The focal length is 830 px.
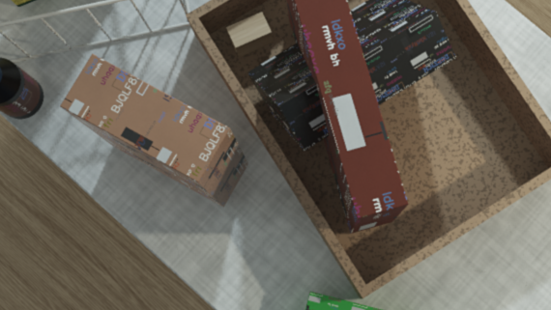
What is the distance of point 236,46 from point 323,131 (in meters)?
0.188

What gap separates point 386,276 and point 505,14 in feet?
1.267

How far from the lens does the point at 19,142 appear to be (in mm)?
1949

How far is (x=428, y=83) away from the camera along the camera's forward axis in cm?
105.6

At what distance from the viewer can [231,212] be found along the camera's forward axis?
104.4 cm

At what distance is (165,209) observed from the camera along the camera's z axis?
1049 mm

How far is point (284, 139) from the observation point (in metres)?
1.054

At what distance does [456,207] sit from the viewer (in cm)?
102.7

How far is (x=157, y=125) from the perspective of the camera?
0.843 m

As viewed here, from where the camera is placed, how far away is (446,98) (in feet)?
3.451

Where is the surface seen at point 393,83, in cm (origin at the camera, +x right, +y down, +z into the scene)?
(13.2, -8.0, 92.0)

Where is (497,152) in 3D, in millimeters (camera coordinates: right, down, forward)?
(280, -4, 1036)
